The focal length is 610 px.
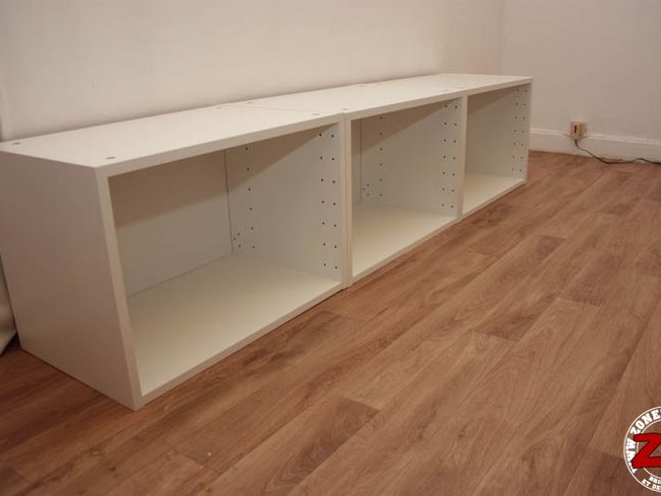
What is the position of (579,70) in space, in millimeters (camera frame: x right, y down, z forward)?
(1133, -808, 2765)

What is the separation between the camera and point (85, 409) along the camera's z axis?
1.03 meters

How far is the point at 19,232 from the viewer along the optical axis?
3.57 ft

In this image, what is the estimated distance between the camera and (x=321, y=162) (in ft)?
4.49

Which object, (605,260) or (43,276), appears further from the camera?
(605,260)

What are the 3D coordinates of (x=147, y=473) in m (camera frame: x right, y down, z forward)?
(-0.26, 0.32, 0.87)

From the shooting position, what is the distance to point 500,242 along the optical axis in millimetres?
1731

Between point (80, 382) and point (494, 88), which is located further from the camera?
point (494, 88)

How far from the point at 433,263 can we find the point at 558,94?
65.9 inches

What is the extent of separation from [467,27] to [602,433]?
2.11 meters

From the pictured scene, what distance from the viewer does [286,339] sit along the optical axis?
4.04ft

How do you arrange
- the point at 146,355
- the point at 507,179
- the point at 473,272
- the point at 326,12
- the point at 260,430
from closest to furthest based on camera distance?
the point at 260,430 < the point at 146,355 < the point at 473,272 < the point at 326,12 < the point at 507,179

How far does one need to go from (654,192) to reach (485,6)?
1146 millimetres

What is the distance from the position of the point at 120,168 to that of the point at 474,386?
0.68 meters

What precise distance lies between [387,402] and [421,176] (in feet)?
3.44

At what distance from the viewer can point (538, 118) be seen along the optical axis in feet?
9.66

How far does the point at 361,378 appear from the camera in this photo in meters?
1.09

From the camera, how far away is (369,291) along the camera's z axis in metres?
1.44

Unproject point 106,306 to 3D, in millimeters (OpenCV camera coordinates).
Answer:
(-354, 92, 975)

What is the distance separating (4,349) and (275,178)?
67 centimetres

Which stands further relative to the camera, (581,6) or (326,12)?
(581,6)

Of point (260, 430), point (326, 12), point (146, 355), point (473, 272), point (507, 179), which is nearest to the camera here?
point (260, 430)

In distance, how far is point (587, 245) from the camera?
169 cm
